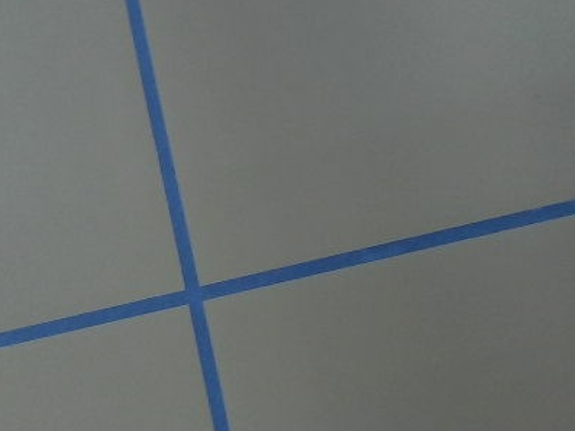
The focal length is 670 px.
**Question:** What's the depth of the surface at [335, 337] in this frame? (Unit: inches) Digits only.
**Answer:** 17.2

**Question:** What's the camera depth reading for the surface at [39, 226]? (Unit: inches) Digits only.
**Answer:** 18.2

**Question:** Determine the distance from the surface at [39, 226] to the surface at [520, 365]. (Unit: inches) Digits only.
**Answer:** 13.1

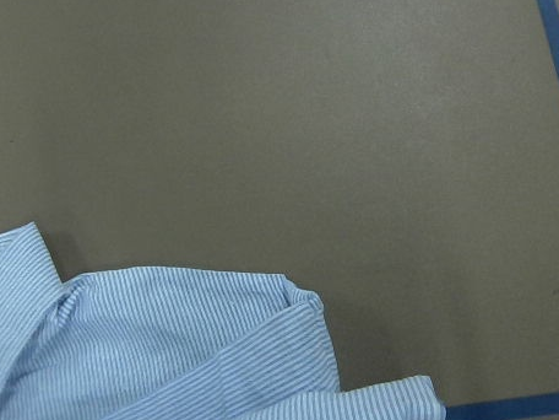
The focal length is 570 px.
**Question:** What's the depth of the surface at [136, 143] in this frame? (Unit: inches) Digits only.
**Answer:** 13.0

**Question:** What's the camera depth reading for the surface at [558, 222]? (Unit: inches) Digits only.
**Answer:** 11.6

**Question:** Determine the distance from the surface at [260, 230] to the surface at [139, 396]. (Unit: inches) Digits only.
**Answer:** 4.2

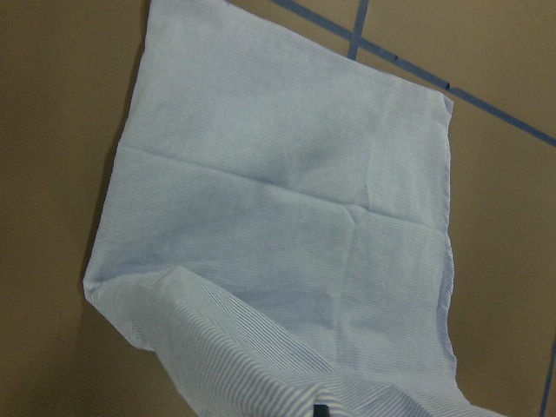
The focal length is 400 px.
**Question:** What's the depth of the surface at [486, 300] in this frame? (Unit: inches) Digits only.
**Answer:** 18.1

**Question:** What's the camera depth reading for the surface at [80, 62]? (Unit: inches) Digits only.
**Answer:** 12.2

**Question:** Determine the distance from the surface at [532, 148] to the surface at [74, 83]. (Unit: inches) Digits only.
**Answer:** 19.8

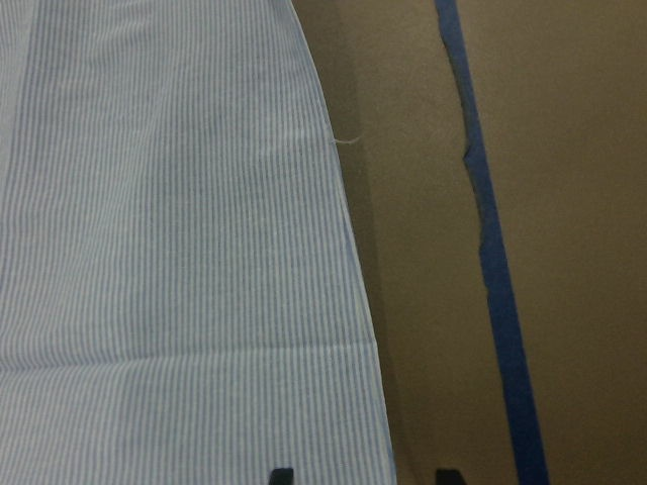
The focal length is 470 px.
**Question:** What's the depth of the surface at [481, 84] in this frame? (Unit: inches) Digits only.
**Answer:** 8.1

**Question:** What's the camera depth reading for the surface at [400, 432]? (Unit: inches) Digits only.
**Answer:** 6.5

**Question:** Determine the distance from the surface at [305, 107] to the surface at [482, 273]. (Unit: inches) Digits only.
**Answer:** 4.0

